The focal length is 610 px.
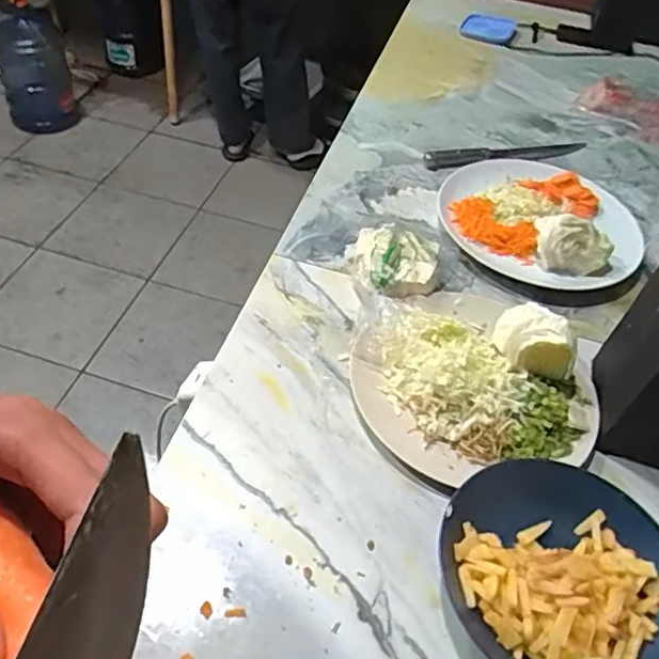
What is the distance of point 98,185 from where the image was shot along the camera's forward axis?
2303mm

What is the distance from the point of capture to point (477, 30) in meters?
1.376

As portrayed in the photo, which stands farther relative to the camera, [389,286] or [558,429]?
[389,286]

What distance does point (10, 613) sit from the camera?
17.1 centimetres

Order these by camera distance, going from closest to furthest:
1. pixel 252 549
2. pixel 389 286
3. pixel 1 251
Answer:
1. pixel 252 549
2. pixel 389 286
3. pixel 1 251

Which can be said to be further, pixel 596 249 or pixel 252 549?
pixel 596 249

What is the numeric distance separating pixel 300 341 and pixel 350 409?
0.105 meters

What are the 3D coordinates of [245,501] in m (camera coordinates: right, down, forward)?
(-0.078, 0.158, 0.556)

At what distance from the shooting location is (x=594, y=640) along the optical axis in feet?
1.555

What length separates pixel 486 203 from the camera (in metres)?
0.859

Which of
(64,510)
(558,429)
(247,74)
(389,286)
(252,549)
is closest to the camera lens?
(64,510)

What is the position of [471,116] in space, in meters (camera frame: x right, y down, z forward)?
(0.244, -0.367, 1.073)

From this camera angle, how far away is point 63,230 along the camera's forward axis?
6.926ft

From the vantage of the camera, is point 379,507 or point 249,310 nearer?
point 379,507

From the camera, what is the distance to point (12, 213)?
2.156 metres

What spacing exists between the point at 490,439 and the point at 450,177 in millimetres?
463

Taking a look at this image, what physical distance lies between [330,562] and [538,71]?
1055 mm

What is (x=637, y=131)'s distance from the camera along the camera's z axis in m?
1.039

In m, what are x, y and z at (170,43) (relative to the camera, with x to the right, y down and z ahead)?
(-0.632, -1.135, 2.411)

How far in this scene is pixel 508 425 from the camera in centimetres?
60.8

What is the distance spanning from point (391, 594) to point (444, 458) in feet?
0.457

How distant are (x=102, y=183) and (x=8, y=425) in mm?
2332

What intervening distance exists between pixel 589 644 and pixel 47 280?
1.969 metres
